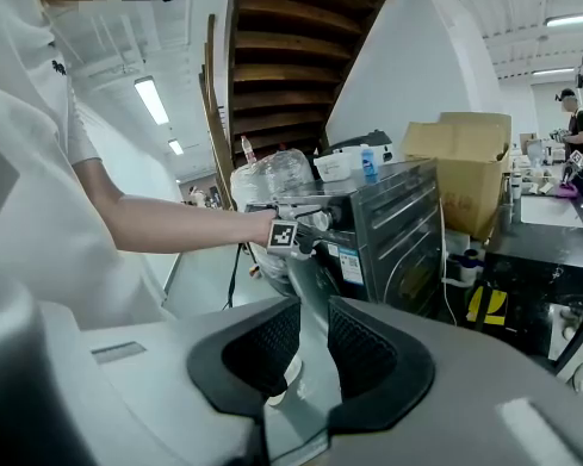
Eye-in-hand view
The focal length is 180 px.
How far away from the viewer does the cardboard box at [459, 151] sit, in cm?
The range from the camera to the cardboard box at [459, 151] is 59.9 cm.
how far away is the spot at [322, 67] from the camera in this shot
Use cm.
The distance from the camera to the spot at [322, 67] is 136.6 cm.
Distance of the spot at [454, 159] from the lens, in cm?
Along the camera's viewing axis, the spot at [454, 159] is 61.4 cm out.
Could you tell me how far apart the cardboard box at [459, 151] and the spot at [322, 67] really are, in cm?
The Euclidean distance from the cardboard box at [459, 151] to the spot at [322, 67] measures 160.1 cm.
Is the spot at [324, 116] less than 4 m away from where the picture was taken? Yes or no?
Yes.
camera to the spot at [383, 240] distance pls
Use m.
The spot at [383, 240] is at a depth of 0.445 m.
